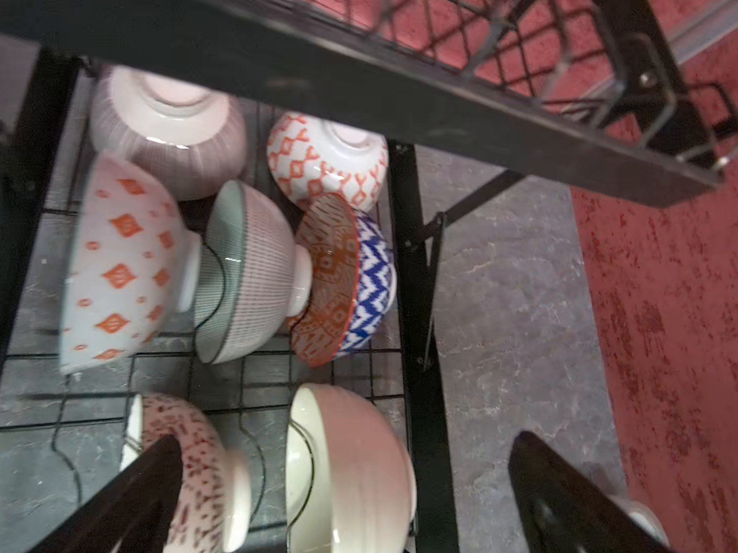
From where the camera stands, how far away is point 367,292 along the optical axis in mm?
206

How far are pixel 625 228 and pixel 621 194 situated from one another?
20.05 inches

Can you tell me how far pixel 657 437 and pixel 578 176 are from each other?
522 mm

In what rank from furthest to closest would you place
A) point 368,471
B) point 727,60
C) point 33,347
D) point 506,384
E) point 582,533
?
point 727,60
point 506,384
point 33,347
point 368,471
point 582,533

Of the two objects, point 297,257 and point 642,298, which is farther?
point 642,298

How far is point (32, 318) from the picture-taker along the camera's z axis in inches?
8.38

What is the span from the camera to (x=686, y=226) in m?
0.47

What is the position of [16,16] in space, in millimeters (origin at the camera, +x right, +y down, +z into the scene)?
(-54, -38, 47)

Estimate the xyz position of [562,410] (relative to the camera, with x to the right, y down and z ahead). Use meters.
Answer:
(0.222, 0.144, 0.420)

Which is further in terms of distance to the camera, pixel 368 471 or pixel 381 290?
pixel 381 290

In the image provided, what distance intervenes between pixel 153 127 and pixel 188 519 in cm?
21.3

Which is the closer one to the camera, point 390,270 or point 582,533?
point 582,533

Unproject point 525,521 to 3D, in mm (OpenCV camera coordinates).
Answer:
(39, 57, 91)

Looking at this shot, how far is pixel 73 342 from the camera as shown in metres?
0.14

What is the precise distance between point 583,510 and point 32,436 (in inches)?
11.35

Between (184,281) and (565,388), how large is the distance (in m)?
0.43

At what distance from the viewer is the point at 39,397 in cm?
20.6

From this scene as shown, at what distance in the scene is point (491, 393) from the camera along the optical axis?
0.38 meters

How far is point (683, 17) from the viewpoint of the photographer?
47.1cm

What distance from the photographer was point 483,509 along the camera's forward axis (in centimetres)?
33.8

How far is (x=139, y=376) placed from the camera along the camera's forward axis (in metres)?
0.23

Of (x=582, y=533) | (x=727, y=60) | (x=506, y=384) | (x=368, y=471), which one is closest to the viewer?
(x=582, y=533)
